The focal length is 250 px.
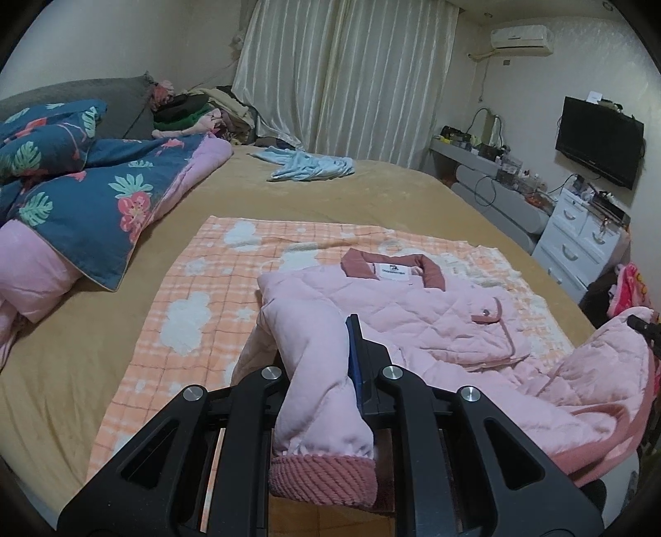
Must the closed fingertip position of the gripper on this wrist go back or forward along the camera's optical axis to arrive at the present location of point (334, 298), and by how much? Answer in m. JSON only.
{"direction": "forward", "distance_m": 0.266}

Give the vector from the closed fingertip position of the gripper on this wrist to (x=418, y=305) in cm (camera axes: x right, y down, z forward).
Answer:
(14.5, 3.5, 26.3)

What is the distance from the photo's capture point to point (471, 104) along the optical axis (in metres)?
2.29

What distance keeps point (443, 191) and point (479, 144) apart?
163.5cm

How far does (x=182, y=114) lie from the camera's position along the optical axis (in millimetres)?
1400

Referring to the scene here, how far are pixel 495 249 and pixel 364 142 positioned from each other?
2.19 metres

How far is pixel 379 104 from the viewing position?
90.93 inches

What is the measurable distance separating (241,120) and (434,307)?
7.091 feet

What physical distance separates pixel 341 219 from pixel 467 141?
8.532 feet

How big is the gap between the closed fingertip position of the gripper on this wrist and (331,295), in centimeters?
27.0

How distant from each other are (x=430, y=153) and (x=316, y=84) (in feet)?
5.03

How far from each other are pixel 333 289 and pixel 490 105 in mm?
3005

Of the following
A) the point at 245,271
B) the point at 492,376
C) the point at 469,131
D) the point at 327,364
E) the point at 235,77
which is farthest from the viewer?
the point at 469,131

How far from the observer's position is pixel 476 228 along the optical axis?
966 millimetres

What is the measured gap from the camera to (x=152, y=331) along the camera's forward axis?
0.35 meters

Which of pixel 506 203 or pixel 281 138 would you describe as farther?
pixel 281 138

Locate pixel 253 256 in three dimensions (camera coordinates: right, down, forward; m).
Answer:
(-0.175, -0.015, 0.563)

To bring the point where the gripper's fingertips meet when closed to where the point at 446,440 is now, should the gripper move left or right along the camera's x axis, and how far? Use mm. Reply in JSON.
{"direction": "right", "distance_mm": 36}

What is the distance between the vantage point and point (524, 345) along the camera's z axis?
1.229 feet

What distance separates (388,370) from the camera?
0.08 m

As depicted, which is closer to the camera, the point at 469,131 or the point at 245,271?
the point at 245,271

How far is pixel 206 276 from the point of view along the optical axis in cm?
48.3

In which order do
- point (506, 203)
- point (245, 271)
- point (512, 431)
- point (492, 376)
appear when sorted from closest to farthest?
point (512, 431), point (492, 376), point (245, 271), point (506, 203)

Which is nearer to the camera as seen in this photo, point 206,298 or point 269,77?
point 206,298

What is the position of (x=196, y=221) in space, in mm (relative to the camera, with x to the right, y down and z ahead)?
(-387, -119, 658)

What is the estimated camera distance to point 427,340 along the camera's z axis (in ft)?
1.11

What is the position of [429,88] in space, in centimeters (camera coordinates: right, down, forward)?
(110.7, -194.5, 219.5)
